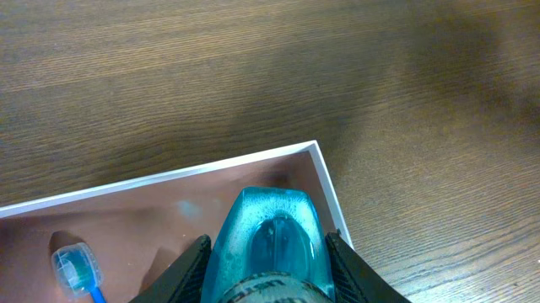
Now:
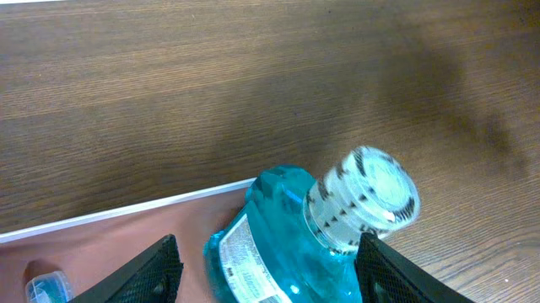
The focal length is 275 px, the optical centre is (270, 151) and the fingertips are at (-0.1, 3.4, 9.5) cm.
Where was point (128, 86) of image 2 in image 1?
[145, 55]
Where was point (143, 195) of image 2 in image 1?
[163, 168]
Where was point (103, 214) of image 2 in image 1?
[125, 183]
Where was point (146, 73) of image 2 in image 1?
[162, 42]
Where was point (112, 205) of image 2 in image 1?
[133, 176]
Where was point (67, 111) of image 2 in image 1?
[84, 81]
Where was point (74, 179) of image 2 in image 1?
[94, 151]
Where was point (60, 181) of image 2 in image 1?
[80, 152]
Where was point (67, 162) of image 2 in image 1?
[87, 134]
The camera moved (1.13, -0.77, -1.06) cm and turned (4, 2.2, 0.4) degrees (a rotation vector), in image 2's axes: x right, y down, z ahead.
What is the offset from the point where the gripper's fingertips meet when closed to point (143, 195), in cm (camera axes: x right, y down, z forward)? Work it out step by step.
In image 1: (163, 168)
Lens distortion: small
With the camera's turn undone = (163, 168) rotated by (-4, -2.2, -0.4) degrees = (150, 189)
Parallax in x = 150 - 143 = 7 px, too small to triangulate
Depth by eye: about 24.4 cm
Right of the camera = (x - centre x) * depth / focal length = (143 - 270) * 24.4 / 275 = -11.3 cm
Down from the camera = (y - centre y) * depth / focal length = (195 - 151) * 24.4 / 275 = 3.9 cm
Offset = (right, down, depth) - fingertips = (-11.3, 3.9, 24.4) - (-0.1, 3.4, 9.5) = (-11.2, 0.5, 14.9) cm
Between the fingers? no
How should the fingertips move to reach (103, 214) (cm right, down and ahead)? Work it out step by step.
In image 1: (125, 183)
Lens distortion: small
With the camera's turn undone = (125, 183) rotated by (-4, -2.2, -0.4) degrees = (110, 205)
Parallax in y = 205 - 214 = -9 px, too small to triangulate
Depth by eye: about 23.2 cm
Right of the camera: about -14.3 cm
Down from the camera: about 5.3 cm
Offset = (right, down, depth) - fingertips = (-14.3, 5.3, 23.2) - (-0.1, 3.4, 9.5) = (-14.2, 1.9, 13.7) cm
Between the fingers? no
